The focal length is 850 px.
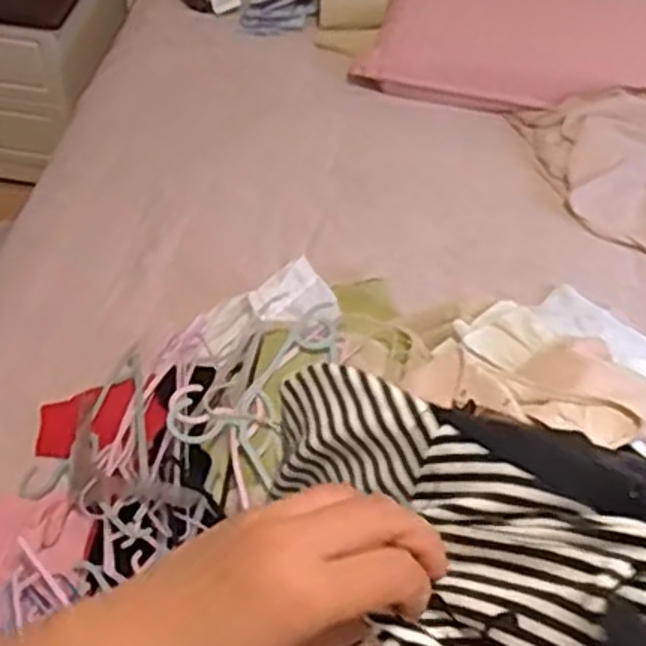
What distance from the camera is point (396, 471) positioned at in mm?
418

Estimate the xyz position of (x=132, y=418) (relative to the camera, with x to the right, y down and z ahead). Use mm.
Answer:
(-261, 131, 1146)

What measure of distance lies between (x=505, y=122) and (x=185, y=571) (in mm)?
1484

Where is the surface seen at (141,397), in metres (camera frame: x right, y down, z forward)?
(-0.252, 0.104, 1.164)

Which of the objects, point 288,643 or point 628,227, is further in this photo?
point 628,227

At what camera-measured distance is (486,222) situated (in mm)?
1510

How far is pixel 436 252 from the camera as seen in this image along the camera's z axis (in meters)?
1.45

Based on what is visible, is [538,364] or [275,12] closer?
[538,364]

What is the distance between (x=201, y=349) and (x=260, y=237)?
0.29 metres

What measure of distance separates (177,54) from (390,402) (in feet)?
4.87

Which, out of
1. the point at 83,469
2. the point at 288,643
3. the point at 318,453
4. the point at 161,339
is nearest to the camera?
the point at 288,643

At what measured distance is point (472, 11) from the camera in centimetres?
176.2

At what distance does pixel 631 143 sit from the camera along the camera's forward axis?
5.275 feet

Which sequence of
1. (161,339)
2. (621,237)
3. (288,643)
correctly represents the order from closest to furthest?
(288,643), (161,339), (621,237)

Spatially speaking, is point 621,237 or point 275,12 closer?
point 621,237

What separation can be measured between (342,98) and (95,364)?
2.560 ft

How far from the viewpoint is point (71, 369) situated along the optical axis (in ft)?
4.04

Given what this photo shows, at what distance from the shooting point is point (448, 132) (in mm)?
1679

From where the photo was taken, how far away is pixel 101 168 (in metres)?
1.55

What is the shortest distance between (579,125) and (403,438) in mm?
1364

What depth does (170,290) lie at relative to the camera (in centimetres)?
136.6

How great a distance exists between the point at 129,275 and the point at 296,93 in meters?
0.56

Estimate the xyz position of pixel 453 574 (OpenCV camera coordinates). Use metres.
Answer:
(0.057, 0.110, 0.373)
